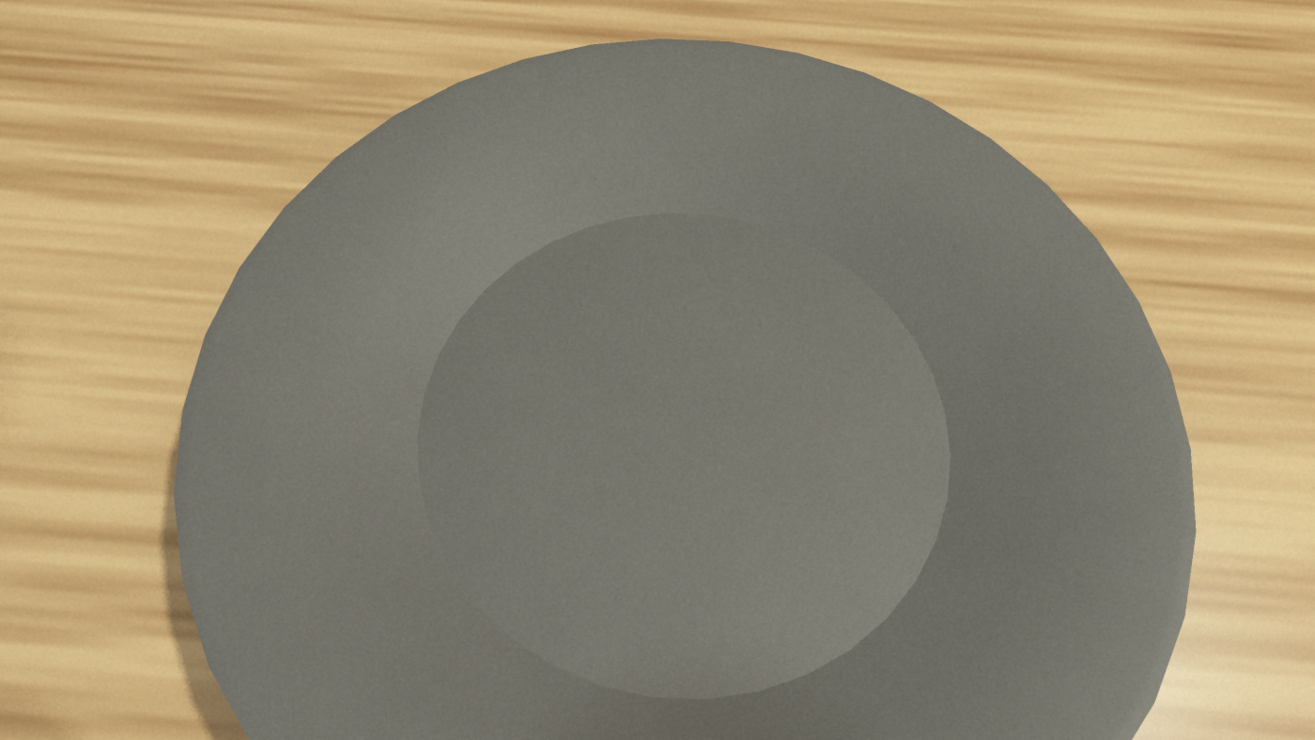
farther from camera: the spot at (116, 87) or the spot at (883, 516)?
spot at (116, 87)
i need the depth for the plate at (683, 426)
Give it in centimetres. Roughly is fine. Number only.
21
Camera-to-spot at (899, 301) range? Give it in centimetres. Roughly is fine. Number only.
23
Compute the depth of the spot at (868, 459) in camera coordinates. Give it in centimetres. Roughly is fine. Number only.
21
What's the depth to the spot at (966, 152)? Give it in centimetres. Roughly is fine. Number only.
23
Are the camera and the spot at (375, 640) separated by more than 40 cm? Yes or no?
No.
